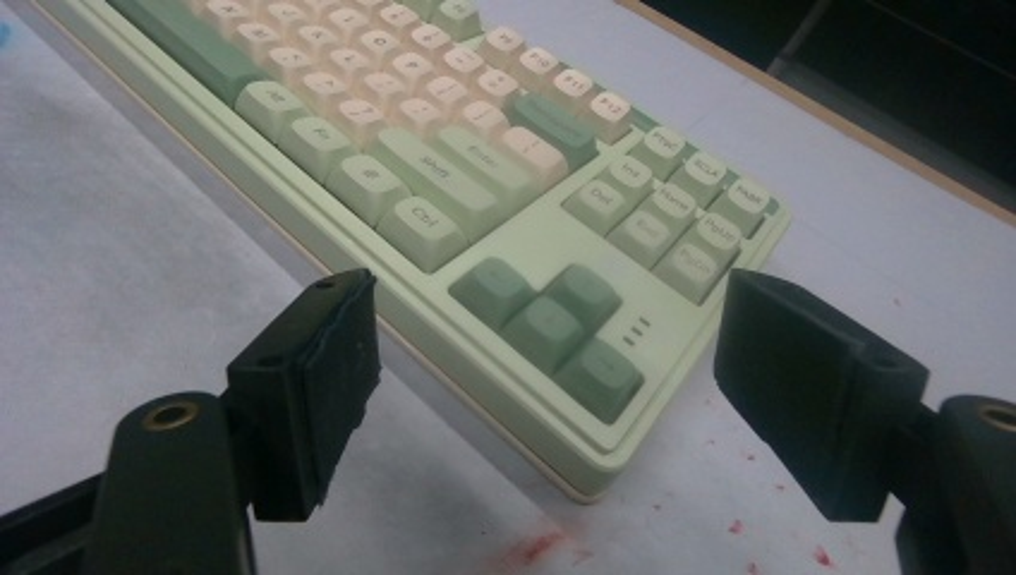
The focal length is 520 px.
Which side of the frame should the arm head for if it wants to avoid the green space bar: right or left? right
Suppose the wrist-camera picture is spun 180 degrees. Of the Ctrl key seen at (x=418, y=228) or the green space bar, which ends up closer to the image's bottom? the green space bar
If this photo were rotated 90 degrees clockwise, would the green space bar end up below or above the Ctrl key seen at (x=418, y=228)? above
